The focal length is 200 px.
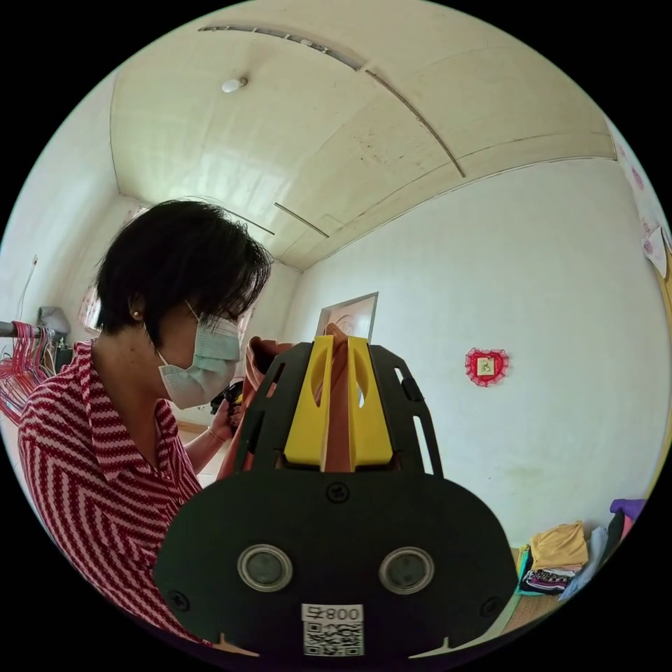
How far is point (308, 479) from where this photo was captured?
0.048 m

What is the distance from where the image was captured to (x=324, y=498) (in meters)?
0.044
